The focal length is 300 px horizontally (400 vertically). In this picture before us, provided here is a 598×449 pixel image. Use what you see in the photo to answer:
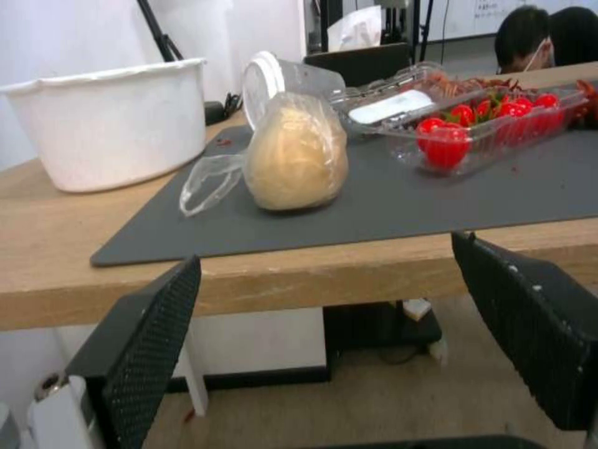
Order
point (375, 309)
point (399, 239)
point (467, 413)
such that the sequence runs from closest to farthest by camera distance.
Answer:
point (399, 239), point (467, 413), point (375, 309)

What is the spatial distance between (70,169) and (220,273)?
0.26m

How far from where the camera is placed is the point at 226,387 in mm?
1111

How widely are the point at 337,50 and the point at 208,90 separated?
1.086 ft

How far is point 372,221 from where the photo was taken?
210 millimetres

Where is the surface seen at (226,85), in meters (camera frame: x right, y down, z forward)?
(-0.183, -0.275, 0.765)

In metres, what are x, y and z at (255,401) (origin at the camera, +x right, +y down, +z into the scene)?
(-0.151, 0.451, 1.061)

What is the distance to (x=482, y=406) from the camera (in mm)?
987

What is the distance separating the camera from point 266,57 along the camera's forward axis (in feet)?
1.30

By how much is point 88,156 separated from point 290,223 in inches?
9.64

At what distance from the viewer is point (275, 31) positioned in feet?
2.31

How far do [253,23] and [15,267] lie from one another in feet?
2.03

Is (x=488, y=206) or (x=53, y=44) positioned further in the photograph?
(x=53, y=44)

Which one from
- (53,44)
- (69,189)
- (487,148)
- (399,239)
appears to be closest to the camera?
(399,239)

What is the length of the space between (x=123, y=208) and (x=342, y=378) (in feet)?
3.18

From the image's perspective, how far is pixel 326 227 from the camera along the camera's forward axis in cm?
21.1

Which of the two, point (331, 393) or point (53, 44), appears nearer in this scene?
point (53, 44)

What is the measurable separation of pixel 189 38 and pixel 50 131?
1.681 feet

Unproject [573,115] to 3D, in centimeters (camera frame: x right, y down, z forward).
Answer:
(28.4, -8.9, 31.0)

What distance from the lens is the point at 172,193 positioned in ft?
1.01

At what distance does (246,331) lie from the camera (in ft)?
3.45

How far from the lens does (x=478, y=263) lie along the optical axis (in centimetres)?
10.1

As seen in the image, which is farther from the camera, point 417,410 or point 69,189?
point 417,410
